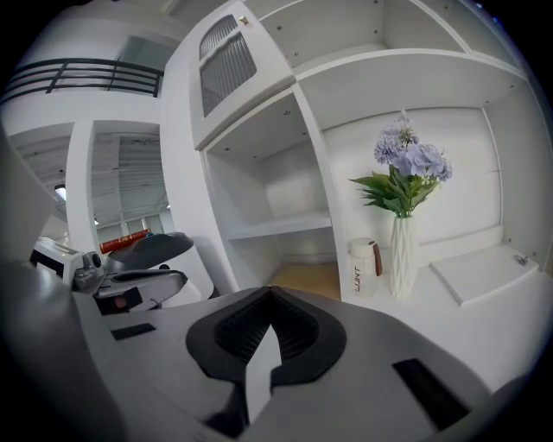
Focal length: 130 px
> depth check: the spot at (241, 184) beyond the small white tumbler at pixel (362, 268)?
Yes.
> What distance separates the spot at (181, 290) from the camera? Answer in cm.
49.9 cm.
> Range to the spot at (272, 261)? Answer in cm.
47.9 cm.
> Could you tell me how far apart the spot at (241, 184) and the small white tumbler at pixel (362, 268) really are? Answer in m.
0.419 m.
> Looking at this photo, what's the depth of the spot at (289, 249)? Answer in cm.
52.9 cm.
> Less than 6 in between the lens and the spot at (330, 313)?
Yes.
